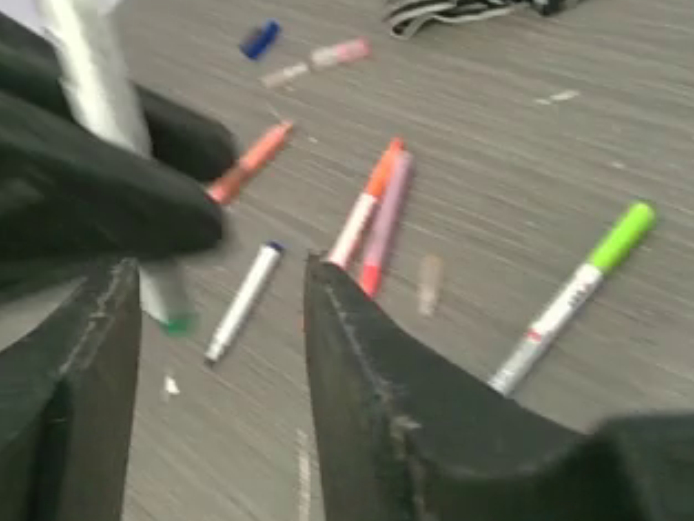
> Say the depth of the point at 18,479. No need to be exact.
approx. 3 in
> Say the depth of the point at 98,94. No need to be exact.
approx. 6 in
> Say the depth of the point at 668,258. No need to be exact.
approx. 18 in
